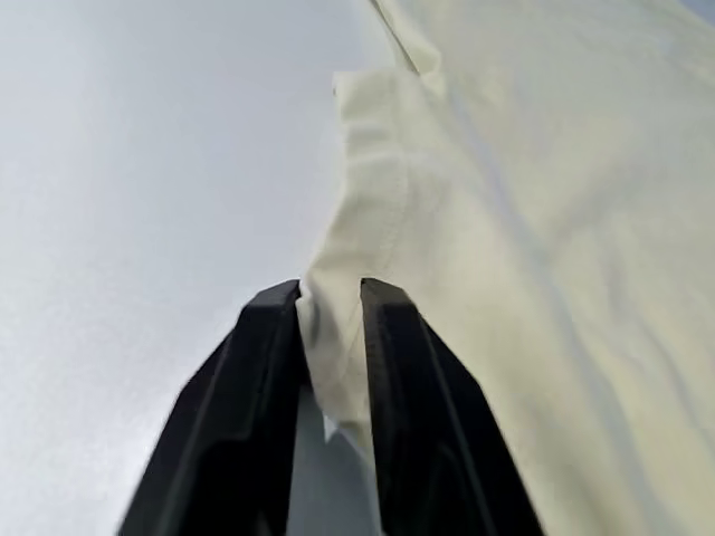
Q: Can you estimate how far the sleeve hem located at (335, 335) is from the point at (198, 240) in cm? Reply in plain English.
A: They're about 5.8 cm apart.
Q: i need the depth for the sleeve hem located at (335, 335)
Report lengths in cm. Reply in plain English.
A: The camera is 9.3 cm from the sleeve hem located at (335, 335).
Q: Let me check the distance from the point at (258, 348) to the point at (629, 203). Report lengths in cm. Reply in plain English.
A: I get 19.5 cm.
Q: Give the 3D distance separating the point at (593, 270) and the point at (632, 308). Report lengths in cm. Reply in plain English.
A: Approximately 2.1 cm.
